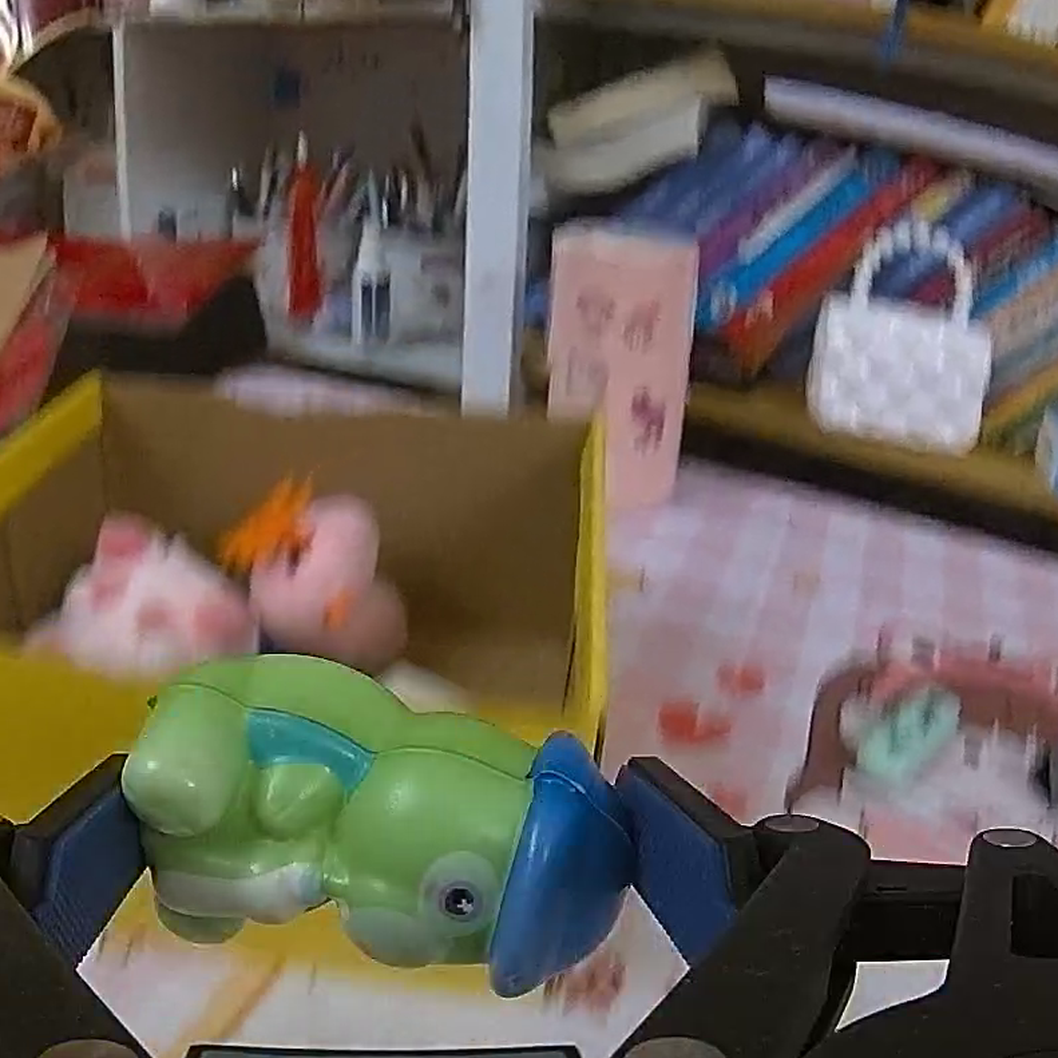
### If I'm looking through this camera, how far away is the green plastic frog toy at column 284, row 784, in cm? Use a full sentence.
The estimated depth of the green plastic frog toy at column 284, row 784 from the camera is 12.4 cm.

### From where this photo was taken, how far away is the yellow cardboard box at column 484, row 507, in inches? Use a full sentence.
From where the picture was taken, the yellow cardboard box at column 484, row 507 is about 17.3 in away.

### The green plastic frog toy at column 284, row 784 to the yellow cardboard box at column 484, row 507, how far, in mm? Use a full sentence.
In the real scene, the green plastic frog toy at column 284, row 784 and the yellow cardboard box at column 484, row 507 are separated by 323 mm, point to point.

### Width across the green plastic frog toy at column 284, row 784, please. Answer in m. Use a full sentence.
In reality, the green plastic frog toy at column 284, row 784 is 0.034 m wide.

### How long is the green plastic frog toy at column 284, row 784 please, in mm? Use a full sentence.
A ruler laid along the green plastic frog toy at column 284, row 784 would read about 65 mm.

